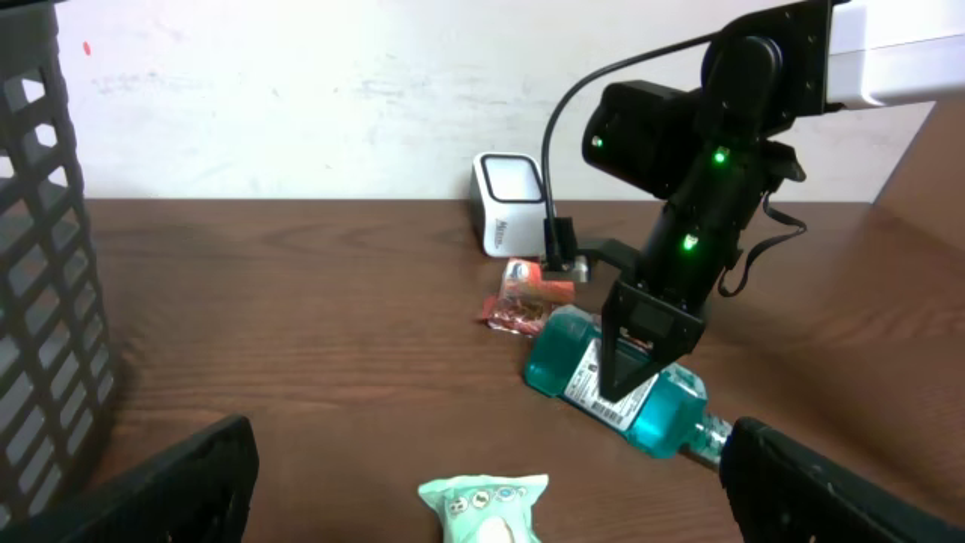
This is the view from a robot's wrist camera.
What left-right and up-down translation of the end effector aligns it with the teal packet at x=480, y=504, leaving depth alone? Tell me briefly.
Answer: Jog 3 mm left and 190 mm down.
How far forward until the jaws are level with the teal packet at x=480, y=504? Tell me briefly.
Answer: The teal packet at x=480, y=504 is 138 mm ahead.
